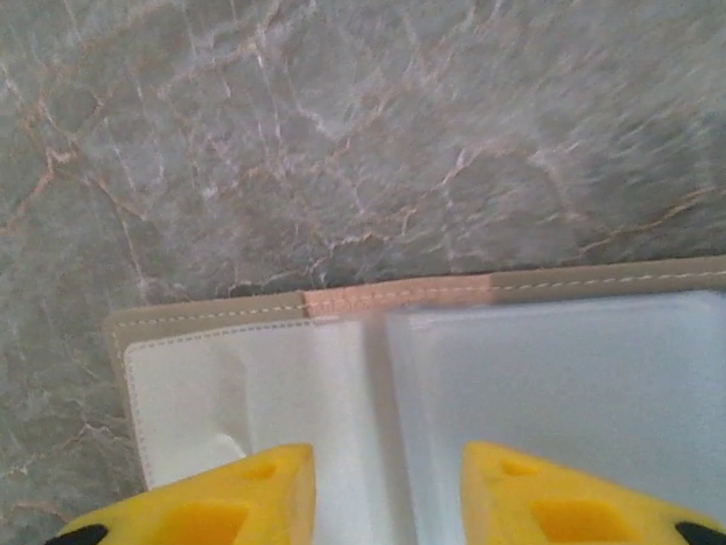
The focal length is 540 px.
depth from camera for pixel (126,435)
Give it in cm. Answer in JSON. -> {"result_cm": 17.7}
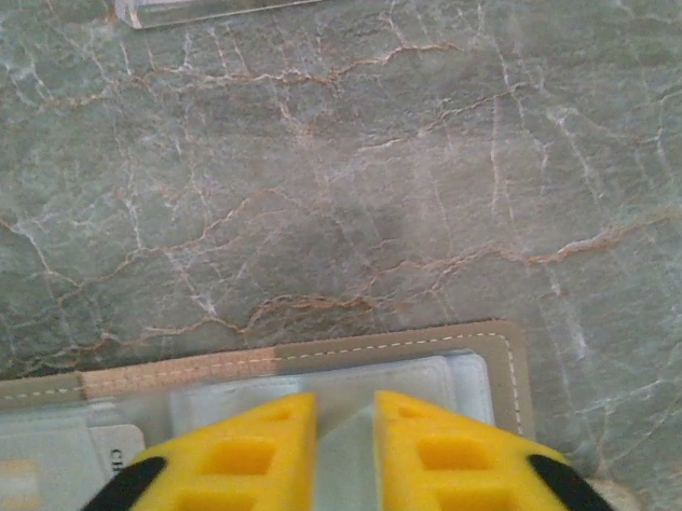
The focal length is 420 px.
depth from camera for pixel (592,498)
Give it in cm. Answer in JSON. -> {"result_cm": 5.4}
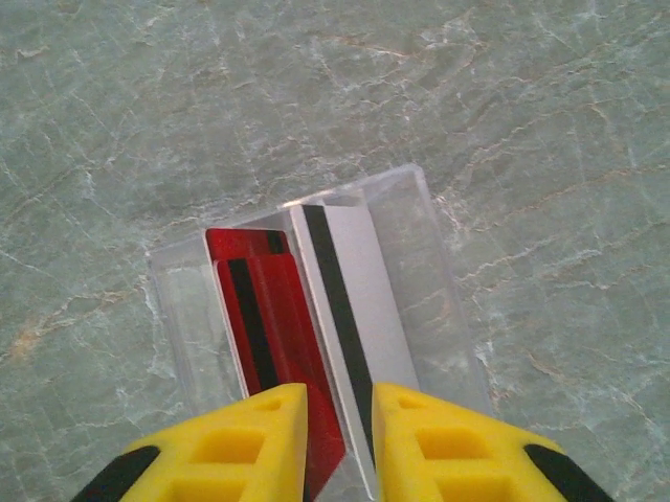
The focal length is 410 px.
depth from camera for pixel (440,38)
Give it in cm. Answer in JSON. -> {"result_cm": 20.0}
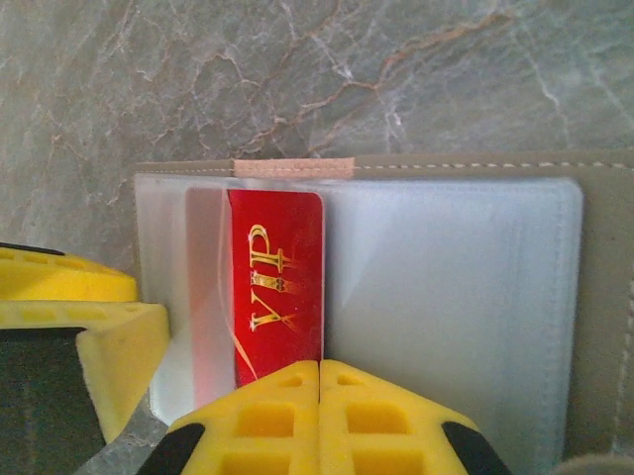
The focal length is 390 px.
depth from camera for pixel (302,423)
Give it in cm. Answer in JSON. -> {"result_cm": 6.5}
